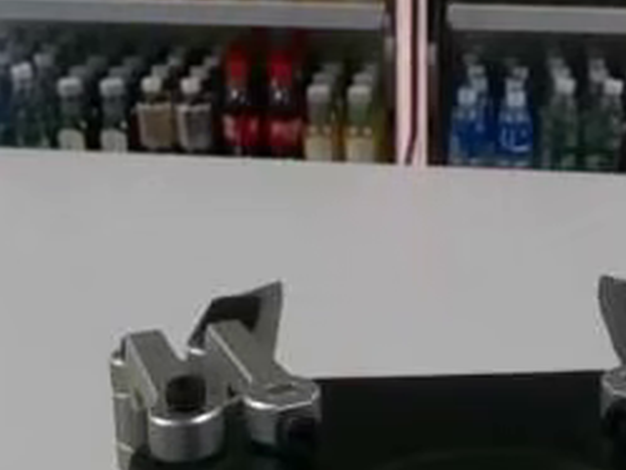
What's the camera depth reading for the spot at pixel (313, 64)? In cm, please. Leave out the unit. 154
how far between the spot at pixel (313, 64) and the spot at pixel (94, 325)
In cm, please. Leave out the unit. 118
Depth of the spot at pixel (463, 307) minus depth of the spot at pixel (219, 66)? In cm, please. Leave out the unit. -116
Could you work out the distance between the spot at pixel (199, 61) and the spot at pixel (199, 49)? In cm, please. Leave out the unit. 5
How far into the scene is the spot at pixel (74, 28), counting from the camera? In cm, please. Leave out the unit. 172
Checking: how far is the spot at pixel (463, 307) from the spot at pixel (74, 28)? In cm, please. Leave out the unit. 148
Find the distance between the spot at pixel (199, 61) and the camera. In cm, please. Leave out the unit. 163
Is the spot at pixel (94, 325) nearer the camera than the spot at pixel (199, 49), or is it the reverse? spot at pixel (94, 325)
